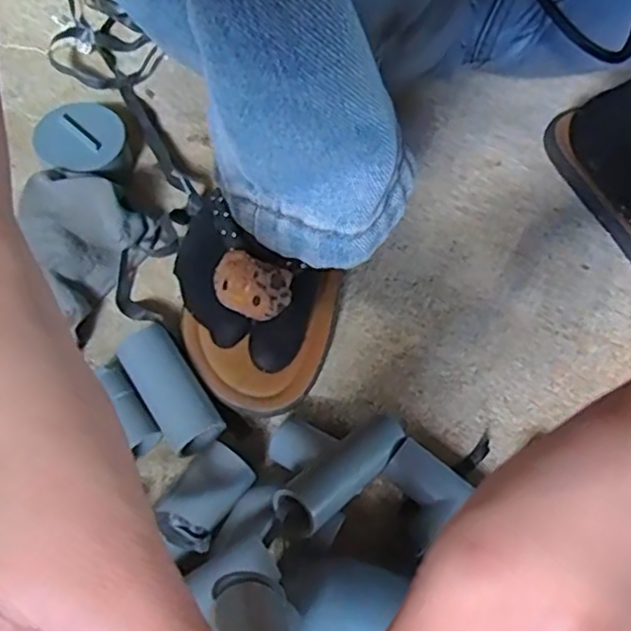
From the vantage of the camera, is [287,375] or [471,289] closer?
[287,375]

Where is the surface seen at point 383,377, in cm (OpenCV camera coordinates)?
(4.5, 4.0, 42.7)

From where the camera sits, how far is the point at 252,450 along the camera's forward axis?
1.311 feet

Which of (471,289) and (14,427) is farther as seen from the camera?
(471,289)

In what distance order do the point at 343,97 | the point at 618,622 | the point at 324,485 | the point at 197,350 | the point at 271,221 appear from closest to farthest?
the point at 618,622 < the point at 343,97 < the point at 271,221 < the point at 324,485 < the point at 197,350

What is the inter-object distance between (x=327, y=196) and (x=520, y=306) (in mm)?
283

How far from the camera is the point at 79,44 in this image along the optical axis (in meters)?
0.528

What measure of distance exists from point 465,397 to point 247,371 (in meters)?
0.142

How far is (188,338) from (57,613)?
0.311m

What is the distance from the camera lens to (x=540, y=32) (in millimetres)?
413

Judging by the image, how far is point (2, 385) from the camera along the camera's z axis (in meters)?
0.109

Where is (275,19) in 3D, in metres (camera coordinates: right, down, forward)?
(-0.009, -0.067, 0.149)

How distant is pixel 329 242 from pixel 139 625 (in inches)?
5.77

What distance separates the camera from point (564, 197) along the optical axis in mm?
511

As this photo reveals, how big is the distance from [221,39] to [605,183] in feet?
1.292

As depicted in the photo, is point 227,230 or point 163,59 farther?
point 163,59

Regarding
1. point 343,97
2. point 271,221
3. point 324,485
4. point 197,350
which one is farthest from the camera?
point 197,350

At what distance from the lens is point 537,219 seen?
1.640 feet

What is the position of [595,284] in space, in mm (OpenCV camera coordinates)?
(203, -22, 475)

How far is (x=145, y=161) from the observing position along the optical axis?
1.619 feet

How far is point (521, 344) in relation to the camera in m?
0.448

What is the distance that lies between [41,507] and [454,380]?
353 mm

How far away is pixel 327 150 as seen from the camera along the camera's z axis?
0.641 feet
